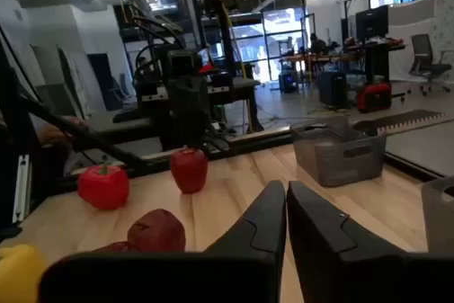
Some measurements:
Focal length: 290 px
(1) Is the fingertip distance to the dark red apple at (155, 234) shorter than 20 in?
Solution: Yes.
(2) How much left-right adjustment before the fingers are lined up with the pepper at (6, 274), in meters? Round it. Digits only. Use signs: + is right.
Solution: -0.28
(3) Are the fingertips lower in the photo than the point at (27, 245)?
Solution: No.
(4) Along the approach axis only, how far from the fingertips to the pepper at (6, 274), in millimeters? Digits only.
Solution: 143
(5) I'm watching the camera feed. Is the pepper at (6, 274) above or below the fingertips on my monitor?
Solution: Below.
